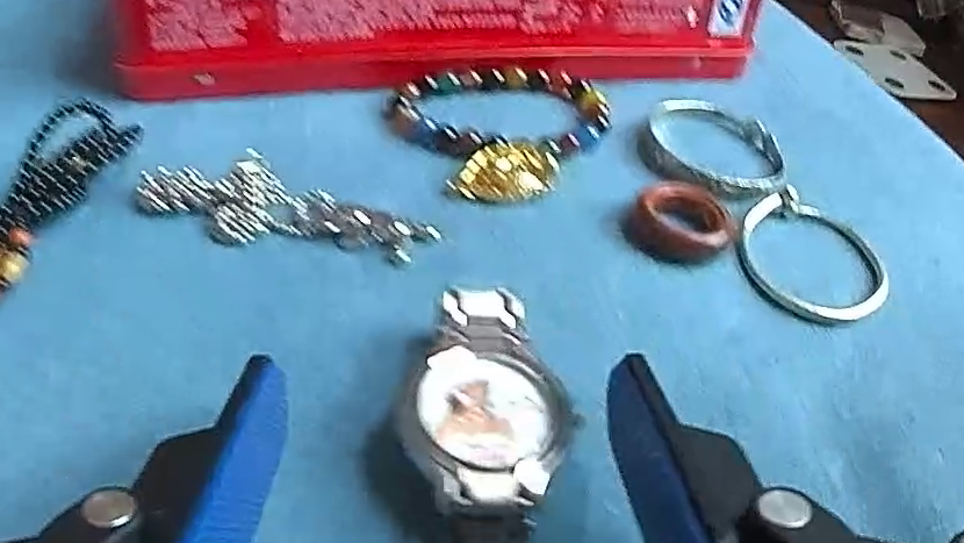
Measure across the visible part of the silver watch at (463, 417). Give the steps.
Real size ≈ 3.0 cm
Endpoints: (401, 392), (562, 458)
Apparent size = √((562 - 401)² + (458 - 392)²) = 174 px
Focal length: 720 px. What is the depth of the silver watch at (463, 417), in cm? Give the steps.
Distance = focal length · real size / apparent size = 720 · 3.0 / 174 = 12.4 cm
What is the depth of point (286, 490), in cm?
11.9
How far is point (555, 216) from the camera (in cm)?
18.9
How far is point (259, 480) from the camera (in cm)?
9.6
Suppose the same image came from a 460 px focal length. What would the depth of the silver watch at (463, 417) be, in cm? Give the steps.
Distance = focal length · real size / apparent size = 460 · 3.0 / 174 = 7.9 cm
